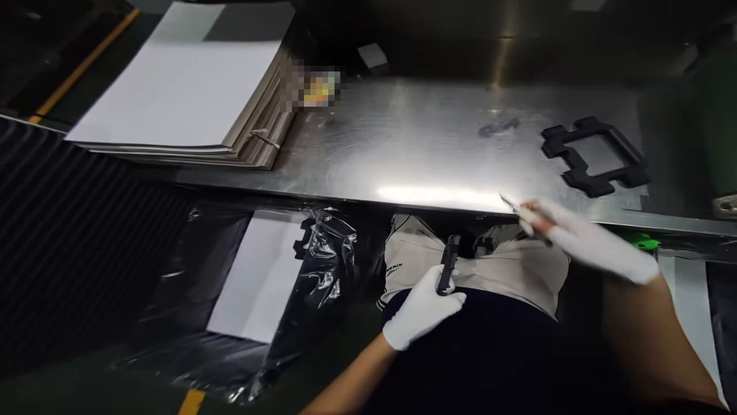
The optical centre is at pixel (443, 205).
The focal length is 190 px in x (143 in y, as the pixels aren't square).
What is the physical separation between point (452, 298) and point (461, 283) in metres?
0.144

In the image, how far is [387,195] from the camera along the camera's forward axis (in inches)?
13.74

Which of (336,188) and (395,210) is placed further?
(395,210)

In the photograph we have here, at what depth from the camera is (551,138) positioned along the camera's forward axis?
33.9 centimetres

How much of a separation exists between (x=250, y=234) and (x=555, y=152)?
3.069 ft

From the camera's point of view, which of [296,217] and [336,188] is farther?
[296,217]

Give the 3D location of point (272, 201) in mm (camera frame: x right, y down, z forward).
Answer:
(-466, -15, 512)

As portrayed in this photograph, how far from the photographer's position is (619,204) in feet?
1.040

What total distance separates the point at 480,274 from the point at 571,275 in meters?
0.215

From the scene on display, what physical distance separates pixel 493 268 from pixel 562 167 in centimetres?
32.0

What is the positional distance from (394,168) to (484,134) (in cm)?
19.9

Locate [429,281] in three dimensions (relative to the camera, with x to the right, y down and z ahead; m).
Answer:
(-0.022, 0.160, 0.302)

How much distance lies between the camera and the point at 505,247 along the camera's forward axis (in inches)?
18.81

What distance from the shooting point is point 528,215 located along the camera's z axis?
0.259m

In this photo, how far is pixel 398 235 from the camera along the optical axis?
54.3cm

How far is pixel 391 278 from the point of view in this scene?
1.554 ft

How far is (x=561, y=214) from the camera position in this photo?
0.235m

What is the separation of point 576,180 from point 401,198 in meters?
0.310

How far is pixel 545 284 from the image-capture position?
41.1cm

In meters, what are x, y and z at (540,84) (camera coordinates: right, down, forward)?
(0.223, -0.370, 0.431)
